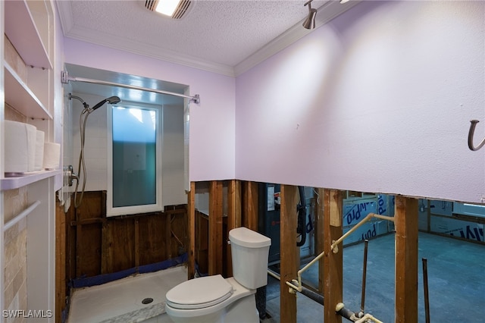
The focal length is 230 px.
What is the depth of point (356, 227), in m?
1.405
